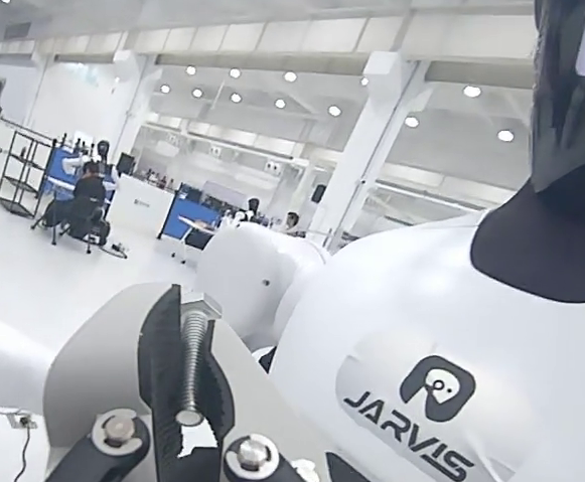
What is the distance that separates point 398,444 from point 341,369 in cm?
5.5

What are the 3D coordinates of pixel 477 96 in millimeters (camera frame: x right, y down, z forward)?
(1968, -1537, 6029)

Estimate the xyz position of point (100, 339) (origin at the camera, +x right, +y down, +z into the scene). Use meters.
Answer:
(-0.043, 0.022, 0.103)

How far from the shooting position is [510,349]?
26.4cm

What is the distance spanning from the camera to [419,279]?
31.7 cm

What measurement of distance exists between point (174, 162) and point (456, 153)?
12.367 feet

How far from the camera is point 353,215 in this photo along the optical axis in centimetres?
617.7

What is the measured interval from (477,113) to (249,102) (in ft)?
9.983

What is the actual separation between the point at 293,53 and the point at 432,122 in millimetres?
1960

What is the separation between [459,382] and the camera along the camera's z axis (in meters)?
0.255

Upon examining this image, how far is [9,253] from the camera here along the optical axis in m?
4.170

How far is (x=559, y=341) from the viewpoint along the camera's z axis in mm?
264

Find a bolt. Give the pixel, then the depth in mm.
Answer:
[190,369], 119 mm

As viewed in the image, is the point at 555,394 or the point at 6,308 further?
the point at 6,308

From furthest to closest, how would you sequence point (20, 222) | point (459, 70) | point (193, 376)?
point (459, 70) → point (20, 222) → point (193, 376)

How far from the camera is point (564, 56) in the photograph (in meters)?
0.332

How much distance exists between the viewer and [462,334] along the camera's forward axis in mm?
275

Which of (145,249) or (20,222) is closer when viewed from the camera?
(20,222)
